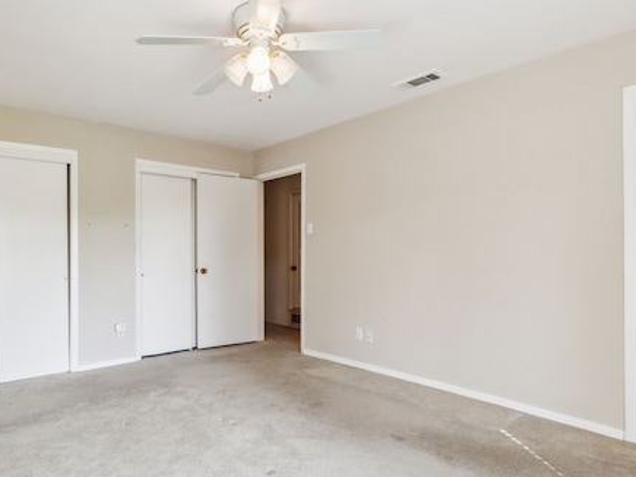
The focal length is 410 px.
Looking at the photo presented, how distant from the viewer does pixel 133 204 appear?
4.19m

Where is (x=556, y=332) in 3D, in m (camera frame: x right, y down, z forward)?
(1.57, 0.64, 3.01)

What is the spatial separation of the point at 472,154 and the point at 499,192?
37cm

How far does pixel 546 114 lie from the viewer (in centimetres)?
309

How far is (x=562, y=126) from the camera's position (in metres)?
3.03

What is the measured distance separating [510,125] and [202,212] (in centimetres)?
320

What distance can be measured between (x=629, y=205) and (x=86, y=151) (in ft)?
14.3

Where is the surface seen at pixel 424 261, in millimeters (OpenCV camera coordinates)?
(883, 200, 3687)

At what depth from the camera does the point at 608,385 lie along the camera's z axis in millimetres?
2810

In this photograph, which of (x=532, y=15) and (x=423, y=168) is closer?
(x=532, y=15)

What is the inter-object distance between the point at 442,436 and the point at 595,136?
2.12 m

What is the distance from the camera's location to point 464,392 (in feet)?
11.2

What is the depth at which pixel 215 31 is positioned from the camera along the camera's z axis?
2.47m

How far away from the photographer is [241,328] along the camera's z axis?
5.08 m

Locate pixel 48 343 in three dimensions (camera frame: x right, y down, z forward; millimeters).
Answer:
(-2572, 1000, 3591)

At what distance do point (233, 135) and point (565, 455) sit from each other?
3959 mm

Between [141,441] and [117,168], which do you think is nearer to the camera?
[141,441]

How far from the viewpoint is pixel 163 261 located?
447 centimetres

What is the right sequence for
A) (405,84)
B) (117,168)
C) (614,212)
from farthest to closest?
(117,168) → (405,84) → (614,212)

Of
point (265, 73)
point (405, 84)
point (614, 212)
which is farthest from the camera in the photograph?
point (405, 84)

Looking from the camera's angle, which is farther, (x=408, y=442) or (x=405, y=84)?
(x=405, y=84)

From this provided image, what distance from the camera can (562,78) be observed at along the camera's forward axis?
3.03 metres

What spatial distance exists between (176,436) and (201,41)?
228 cm
